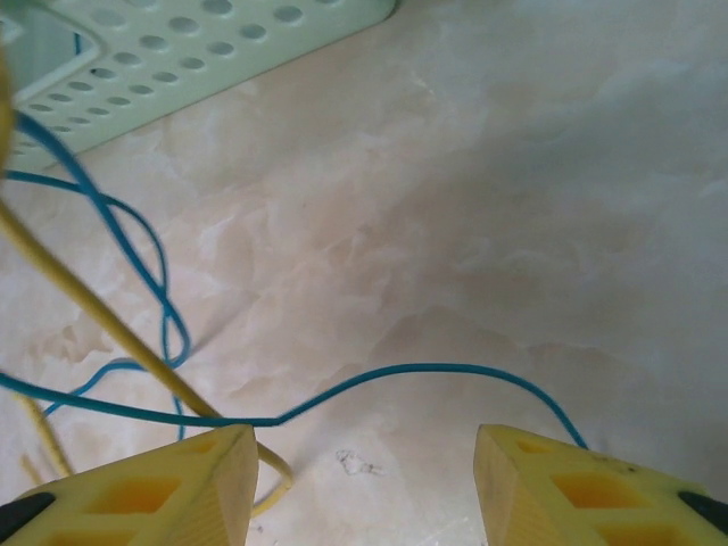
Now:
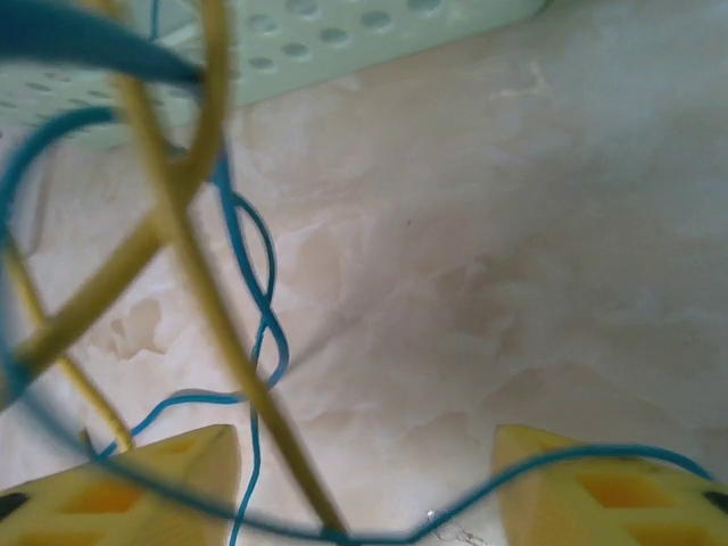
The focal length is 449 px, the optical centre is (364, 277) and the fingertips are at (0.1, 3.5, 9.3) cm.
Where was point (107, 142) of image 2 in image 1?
[43, 162]
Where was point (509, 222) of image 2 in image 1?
[381, 195]
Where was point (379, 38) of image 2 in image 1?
[260, 47]
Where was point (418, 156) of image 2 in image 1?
[307, 147]
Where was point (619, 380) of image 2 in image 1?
[473, 317]
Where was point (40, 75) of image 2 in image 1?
out of view
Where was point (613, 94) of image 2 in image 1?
[452, 80]
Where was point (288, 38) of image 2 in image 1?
[181, 53]
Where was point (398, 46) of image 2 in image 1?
[279, 53]
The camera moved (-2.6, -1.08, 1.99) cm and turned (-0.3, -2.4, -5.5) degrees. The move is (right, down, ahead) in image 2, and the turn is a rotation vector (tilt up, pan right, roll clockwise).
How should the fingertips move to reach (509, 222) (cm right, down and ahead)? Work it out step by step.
Same point in image 1: (381, 195)
Lens distortion: small
Corrected for the turn = (381, 195) rotated by (0.3, 2.4, 5.5) degrees = (408, 195)
Disparity in x = 408 - 509 = -101 px
Pixels from centre = 408 - 364 = 44 px
Depth = (focal length * move right - pixels from centre * move ahead) / disparity = (449 * (-2.6) - 44 * 1.99) / (-101) = (-1167.4 - 87.56) / (-101) = -1254.96 / (-101) = 12.4 cm
Right of the camera = (x - centre x) * depth / focal length = (509 - 364) * 12.4 / 449 = 4.0 cm
Down from the camera = (y - centre y) * depth / focal length = (222 - 277) * 12.4 / 449 = -1.5 cm
From the fingertips = (right, down, depth) - fingertips = (4.0, -1.5, 12.4) - (0.1, 3.5, 9.3) = (3.9, -5.0, 3.1) cm
Would the fingertips close on that exact spot? no
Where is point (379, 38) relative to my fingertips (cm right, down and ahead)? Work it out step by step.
Same point in image 1: (260, 47)
Lens distortion: small
Corrected for the turn = (260, 47) rotated by (0.3, 2.4, 5.5) degrees = (302, 38)
Disparity in x = 302 - 379 = -77 px
Pixels from centre = 302 - 364 = -62 px
Depth = (focal length * move right - pixels from centre * move ahead) / disparity = (449 * (-2.6) - (-62) * 1.99) / (-77) = (-1167.4 - (-123.38)) / (-77) = -1044.02 / (-77) = 13.6 cm
Right of the camera = (x - centre x) * depth / focal length = (379 - 364) * 13.6 / 449 = 0.5 cm
Down from the camera = (y - centre y) * depth / focal length = (38 - 277) * 13.6 / 449 = -7.2 cm
From the fingertips = (right, down, depth) - fingertips = (0.5, -7.2, 13.6) - (0.1, 3.5, 9.3) = (0.4, -10.7, 4.3) cm
Would the fingertips close on that exact spot? no
